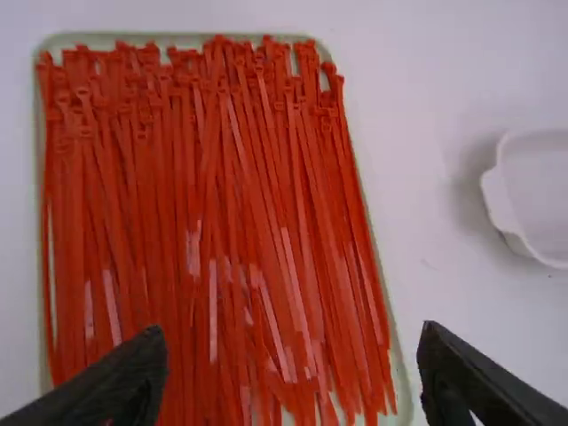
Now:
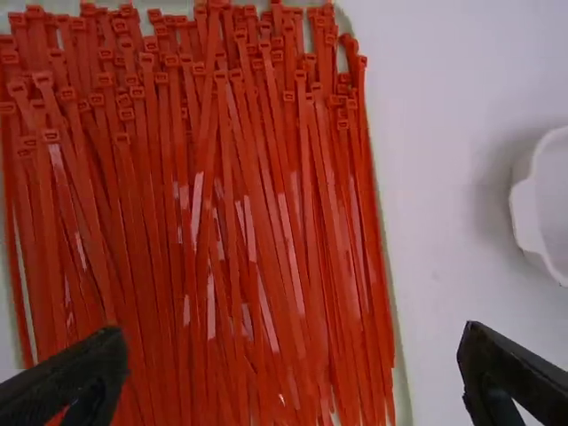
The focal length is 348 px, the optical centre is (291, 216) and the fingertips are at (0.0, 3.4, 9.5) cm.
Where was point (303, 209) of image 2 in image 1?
[296, 203]
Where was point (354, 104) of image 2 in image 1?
[335, 113]
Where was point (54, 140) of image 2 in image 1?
[88, 137]
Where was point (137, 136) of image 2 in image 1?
[154, 136]
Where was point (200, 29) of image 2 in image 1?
[207, 59]
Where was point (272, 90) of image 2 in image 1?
[265, 101]
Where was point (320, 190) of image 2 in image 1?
[310, 185]
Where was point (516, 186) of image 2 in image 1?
[485, 173]
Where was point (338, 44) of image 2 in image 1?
[320, 70]
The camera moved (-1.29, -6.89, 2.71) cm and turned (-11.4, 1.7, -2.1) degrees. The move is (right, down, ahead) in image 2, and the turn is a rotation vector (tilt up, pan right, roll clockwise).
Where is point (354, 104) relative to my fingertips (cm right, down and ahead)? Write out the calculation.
Match in image 1: (335, 113)
Lens distortion: small
Corrected for the turn = (335, 113) rotated by (11.4, -1.7, 2.1) degrees = (333, 34)
Parallax in y = 34 - 104 = -70 px
Pixels from centre = 34 - 216 = -182 px
Depth = (focal length · move down - pixels from centre · move ahead) / parallax = (348 · (-6.89) - (-182) · 2.71) / (-70) = (-2397.72 - (-493.22)) / (-70) = -1904.5 / (-70) = 27.2 cm
Right of the camera = (x - centre x) · depth / focal length = (354 - 291) · 27.2 / 348 = 4.9 cm
Down from the camera = (y - centre y) · depth / focal length = (104 - 216) · 27.2 / 348 = -8.8 cm
From the fingertips = (right, down, depth) - fingertips = (4.9, -8.8, 27.2) - (0.0, 3.4, 9.5) = (4.9, -12.2, 17.7) cm
Would the fingertips close on that exact spot? no
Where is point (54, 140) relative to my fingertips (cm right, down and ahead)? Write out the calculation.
Match in image 1: (88, 137)
Lens distortion: small
Corrected for the turn = (88, 137) rotated by (11.4, -1.7, 2.1) degrees = (63, 49)
Parallax in y = 49 - 140 = -91 px
Pixels from centre = 49 - 216 = -167 px
Depth = (focal length · move down - pixels from centre · move ahead) / parallax = (348 · (-6.89) - (-167) · 2.71) / (-91) = (-2397.72 - (-452.57)) / (-91) = -1945.15 / (-91) = 21.4 cm
Right of the camera ≈ -14.8 cm
Down from the camera ≈ -4.7 cm
From the fingertips = (right, down, depth) - fingertips = (-14.8, -4.7, 21.4) - (0.0, 3.4, 9.5) = (-14.8, -8.1, 11.9) cm
Would the fingertips close on that exact spot? no
